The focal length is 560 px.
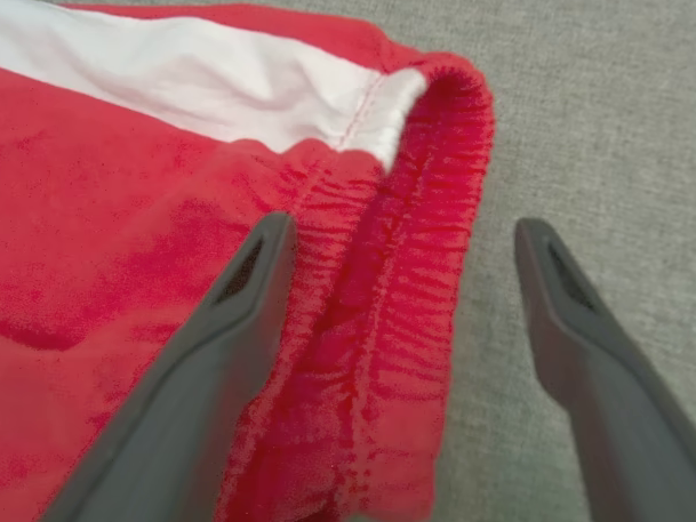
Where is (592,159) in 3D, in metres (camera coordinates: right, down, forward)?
(0.066, -0.028, 0.144)

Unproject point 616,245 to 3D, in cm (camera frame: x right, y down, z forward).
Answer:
(6.8, -0.4, 13.6)

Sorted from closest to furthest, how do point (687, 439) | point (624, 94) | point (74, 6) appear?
point (687, 439) → point (624, 94) → point (74, 6)

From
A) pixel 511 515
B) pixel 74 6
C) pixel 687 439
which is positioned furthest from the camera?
pixel 74 6

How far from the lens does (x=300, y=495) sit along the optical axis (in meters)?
0.12

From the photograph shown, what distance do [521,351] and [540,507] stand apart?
0.109 feet

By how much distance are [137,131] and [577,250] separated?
0.12 m

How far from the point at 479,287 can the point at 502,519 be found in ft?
0.17

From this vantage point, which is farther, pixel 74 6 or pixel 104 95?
pixel 74 6

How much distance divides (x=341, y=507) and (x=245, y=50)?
0.11 metres

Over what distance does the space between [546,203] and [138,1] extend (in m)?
0.16

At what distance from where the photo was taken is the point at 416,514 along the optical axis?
119 mm

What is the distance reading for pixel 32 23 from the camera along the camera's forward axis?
0.17m

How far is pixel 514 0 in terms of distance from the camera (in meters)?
0.17

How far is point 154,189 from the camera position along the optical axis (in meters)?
0.15

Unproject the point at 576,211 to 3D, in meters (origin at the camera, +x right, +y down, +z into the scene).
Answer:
(0.059, -0.013, 0.140)

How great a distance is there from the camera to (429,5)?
17.3 centimetres

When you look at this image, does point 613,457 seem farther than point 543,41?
No

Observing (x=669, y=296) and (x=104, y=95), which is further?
(x=104, y=95)

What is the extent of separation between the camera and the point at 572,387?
7.9 centimetres

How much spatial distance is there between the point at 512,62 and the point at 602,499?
12.9 centimetres

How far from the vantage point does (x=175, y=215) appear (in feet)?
0.45

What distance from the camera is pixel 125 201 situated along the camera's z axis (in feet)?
0.50
